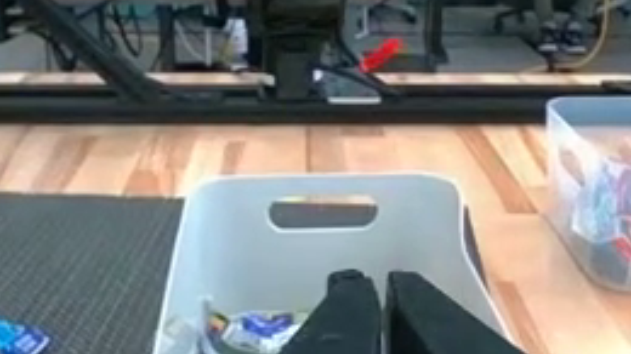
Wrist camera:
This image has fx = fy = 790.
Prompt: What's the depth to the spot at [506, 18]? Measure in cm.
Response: 415 cm

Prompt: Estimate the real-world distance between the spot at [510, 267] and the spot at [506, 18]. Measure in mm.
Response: 3863 mm

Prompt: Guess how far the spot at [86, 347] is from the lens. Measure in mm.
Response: 408 mm

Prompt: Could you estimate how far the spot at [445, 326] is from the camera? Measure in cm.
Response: 9 cm

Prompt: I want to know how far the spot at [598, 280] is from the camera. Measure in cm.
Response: 48 cm

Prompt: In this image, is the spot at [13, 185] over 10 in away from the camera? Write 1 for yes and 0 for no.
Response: 1

